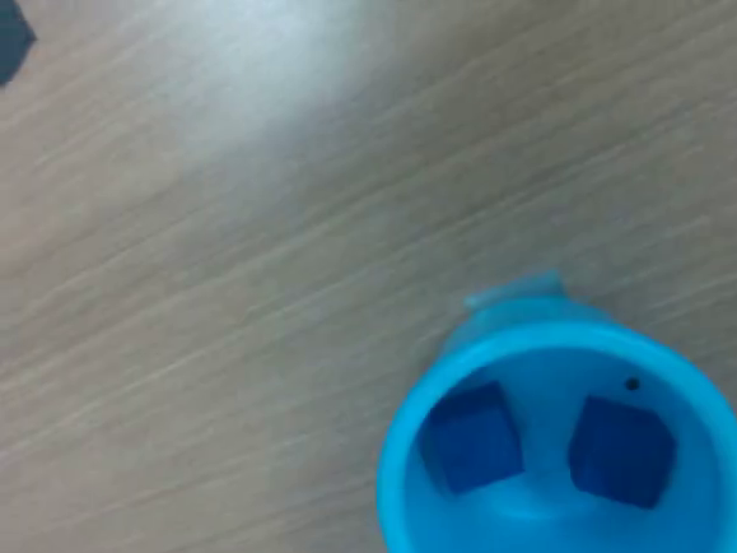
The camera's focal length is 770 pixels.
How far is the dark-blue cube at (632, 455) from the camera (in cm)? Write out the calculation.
Actual size ~ 3.4 cm
Opposite edges: (572, 438), (672, 467)
Size in pixels = sqrt((672 - 572)**2 + (467 - 438)**2) = 104 px
Depth = focal length * actual size / size in pixels = 770 * 3.4 / 104 = 25.2 cm
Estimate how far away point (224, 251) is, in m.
0.278
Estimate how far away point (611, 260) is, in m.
0.267
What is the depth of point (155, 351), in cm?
28.9
